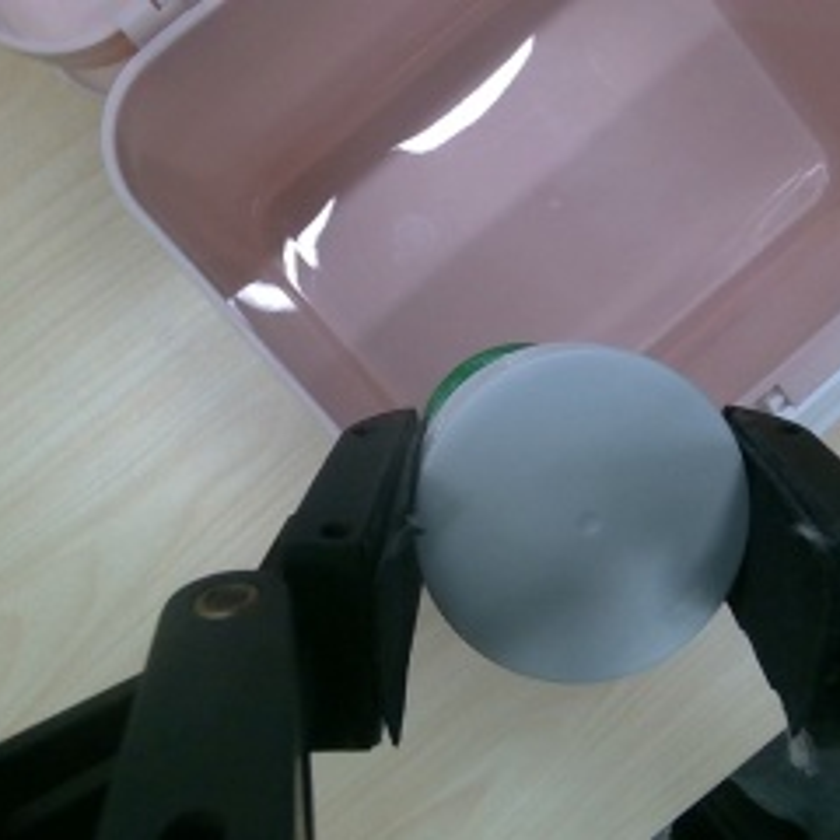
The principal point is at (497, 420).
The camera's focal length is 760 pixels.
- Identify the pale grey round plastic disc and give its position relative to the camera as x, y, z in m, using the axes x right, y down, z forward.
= [0.010, 0.010, 0.090]
